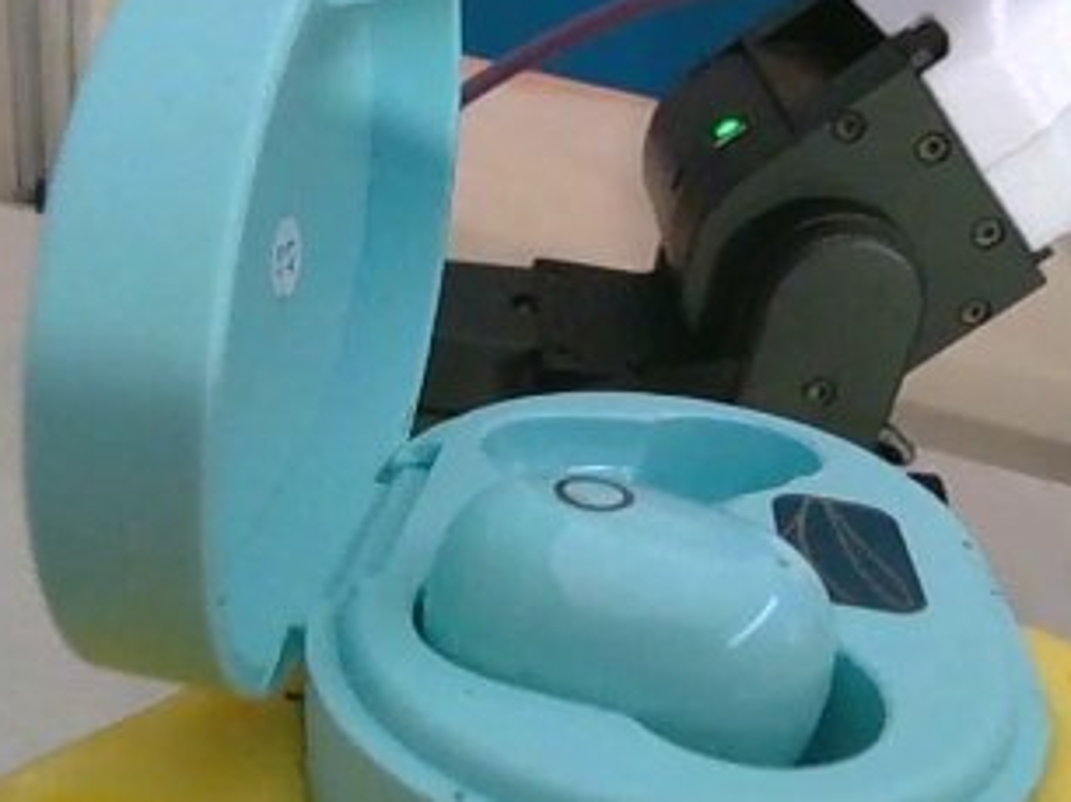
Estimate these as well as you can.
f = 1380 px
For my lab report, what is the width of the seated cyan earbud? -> 11 mm
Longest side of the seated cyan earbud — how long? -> 20 mm
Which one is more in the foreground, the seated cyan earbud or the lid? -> the seated cyan earbud
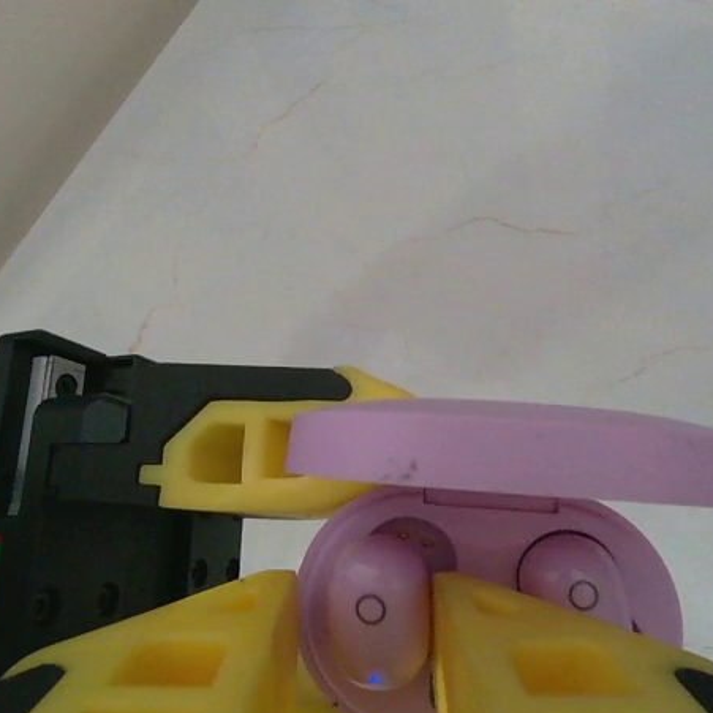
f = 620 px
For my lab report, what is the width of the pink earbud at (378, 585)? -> 14 mm
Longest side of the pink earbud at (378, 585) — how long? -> 21 mm
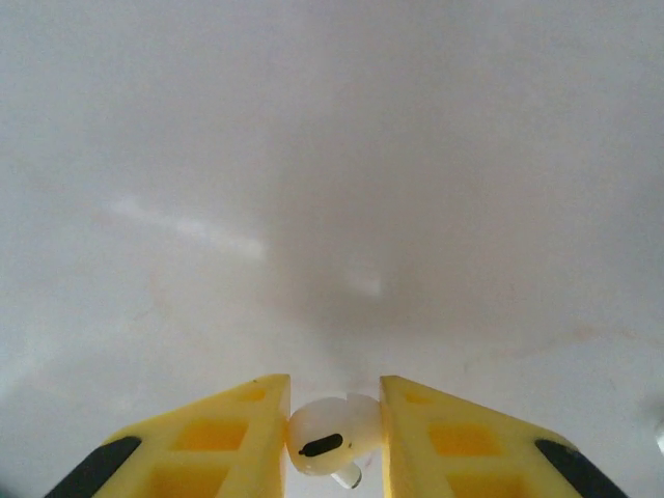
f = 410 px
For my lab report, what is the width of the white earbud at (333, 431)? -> 20 mm
